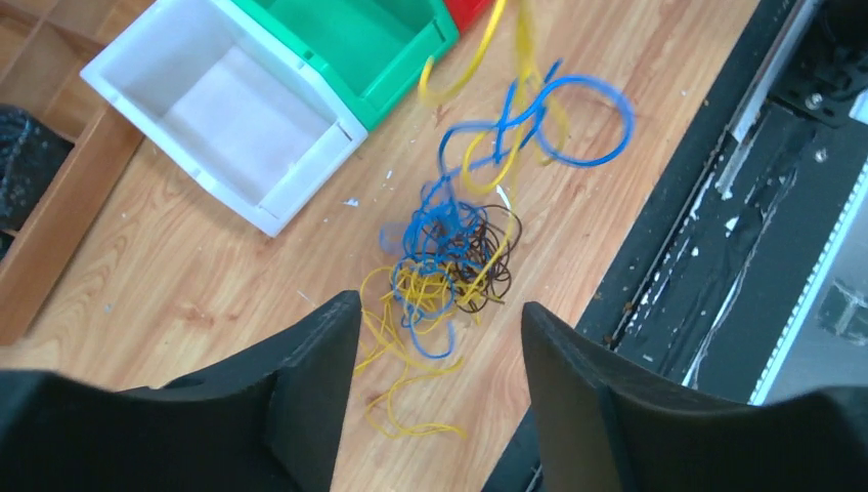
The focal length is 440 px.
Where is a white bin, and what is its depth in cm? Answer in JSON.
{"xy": [218, 92], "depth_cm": 41.2}
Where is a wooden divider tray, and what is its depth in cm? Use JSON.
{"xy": [55, 31], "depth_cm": 38.0}
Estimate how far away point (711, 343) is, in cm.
38.0
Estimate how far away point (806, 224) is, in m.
0.39
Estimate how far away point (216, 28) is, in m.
0.38
